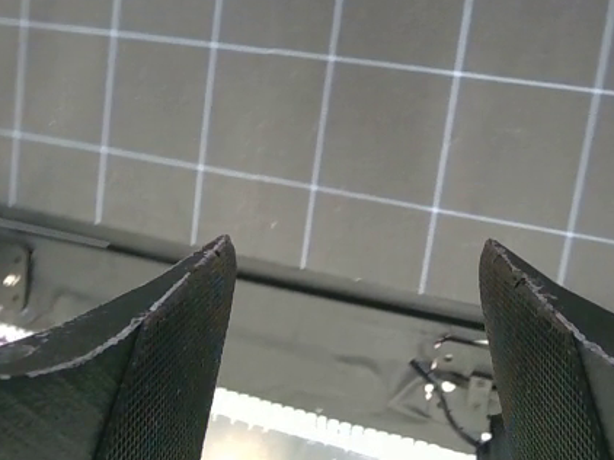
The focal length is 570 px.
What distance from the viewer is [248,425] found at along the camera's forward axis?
542 millimetres

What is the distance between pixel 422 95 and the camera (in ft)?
1.44

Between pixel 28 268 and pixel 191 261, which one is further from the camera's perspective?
pixel 28 268

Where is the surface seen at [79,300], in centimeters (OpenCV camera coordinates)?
(-22.2, 6.8, 59.0)

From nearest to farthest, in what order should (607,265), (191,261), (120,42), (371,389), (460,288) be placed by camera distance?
(191,261) < (607,265) < (460,288) < (371,389) < (120,42)

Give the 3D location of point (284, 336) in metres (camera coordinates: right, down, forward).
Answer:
(-0.019, 0.093, 0.515)

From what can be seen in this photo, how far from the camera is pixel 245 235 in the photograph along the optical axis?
0.52m

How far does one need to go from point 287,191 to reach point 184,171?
0.335 ft

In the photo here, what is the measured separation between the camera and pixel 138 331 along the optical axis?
0.09 meters

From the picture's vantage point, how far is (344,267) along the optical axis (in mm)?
488

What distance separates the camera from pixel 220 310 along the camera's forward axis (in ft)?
0.45

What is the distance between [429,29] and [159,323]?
15.41 inches

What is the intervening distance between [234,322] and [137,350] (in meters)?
0.45

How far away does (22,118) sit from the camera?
0.58 m

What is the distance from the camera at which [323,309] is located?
1.633 feet

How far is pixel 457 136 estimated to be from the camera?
43.5cm

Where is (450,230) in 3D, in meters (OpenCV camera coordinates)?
(0.115, 0.001, 0.450)

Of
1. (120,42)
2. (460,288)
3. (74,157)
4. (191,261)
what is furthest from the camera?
(74,157)

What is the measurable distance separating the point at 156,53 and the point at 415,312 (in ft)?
1.06

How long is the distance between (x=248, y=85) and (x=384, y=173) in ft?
0.47

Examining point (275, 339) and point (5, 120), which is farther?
point (5, 120)

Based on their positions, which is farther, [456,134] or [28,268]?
[28,268]

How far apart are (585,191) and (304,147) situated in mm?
227
